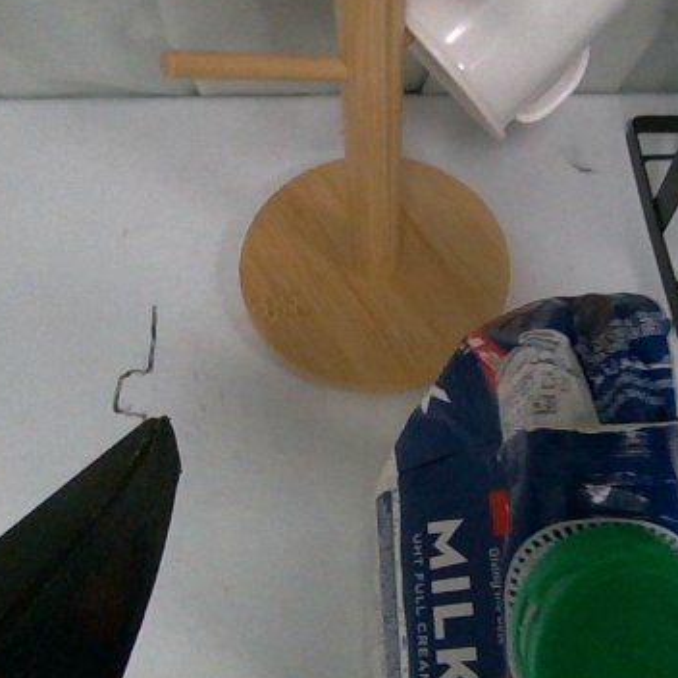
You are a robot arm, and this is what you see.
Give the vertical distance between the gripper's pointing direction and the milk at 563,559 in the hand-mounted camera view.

down 1.9 cm

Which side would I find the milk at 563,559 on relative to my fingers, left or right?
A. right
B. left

A

